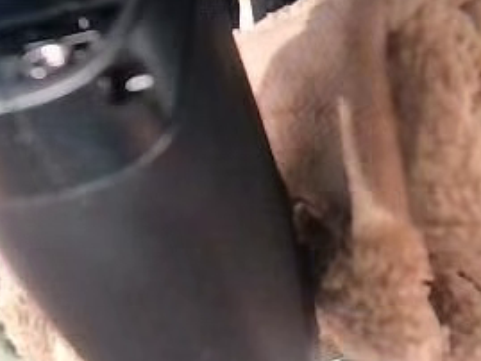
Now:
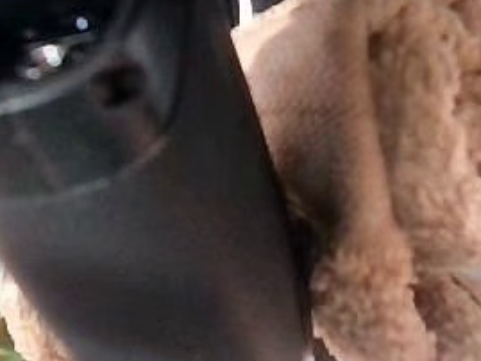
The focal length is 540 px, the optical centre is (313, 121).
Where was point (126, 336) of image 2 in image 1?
on the gripper
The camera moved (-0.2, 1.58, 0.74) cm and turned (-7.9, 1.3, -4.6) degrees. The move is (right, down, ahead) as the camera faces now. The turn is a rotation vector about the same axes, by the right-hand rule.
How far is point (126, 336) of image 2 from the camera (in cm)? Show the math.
In image 1: it moves with the camera, so can't triangulate
Depth by eye ~ 7.0 cm
